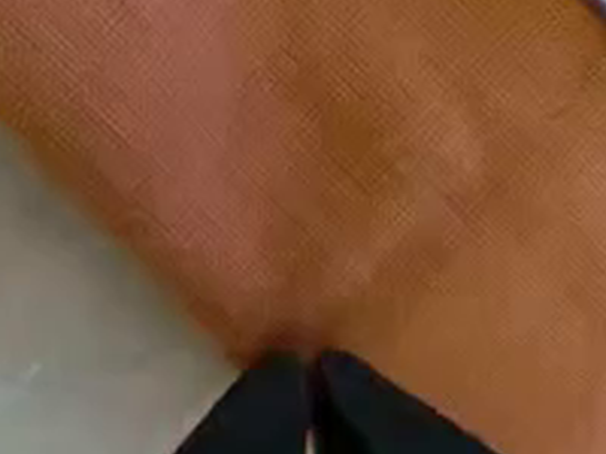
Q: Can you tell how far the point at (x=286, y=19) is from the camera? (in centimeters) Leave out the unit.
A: 10.1
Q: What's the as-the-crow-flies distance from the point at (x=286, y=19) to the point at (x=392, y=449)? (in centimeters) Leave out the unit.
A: 4.6
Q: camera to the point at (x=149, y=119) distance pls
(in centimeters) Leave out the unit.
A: 9.7
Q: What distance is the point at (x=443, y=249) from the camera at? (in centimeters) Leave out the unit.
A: 11.2
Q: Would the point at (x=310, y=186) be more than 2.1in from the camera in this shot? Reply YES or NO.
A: YES
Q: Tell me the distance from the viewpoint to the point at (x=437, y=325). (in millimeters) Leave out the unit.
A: 113
